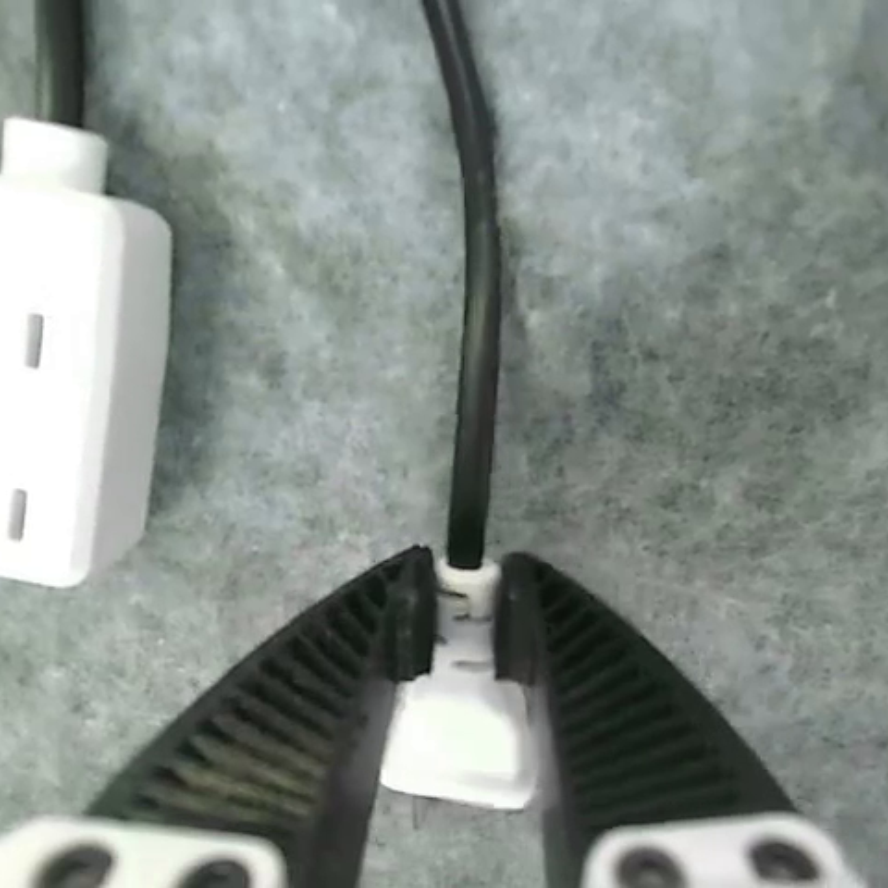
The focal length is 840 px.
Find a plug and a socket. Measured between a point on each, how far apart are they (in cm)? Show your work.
Plug: at (454, 733), depth ≈ 13.1 cm
Socket: at (13, 428), depth ≈ 11.0 cm
Difference in the image plane ≈ 7.4 cm
Depth difference = 13.1 - 11.0 = 2.1 cm
Straight-line distance = sqrt(difference in the image plane^2 + depth difference^2) = sqrt(7.4^2 + 2.1^2) = 7.7 cm
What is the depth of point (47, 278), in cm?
10.6
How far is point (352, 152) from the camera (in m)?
0.117
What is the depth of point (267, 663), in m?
0.100
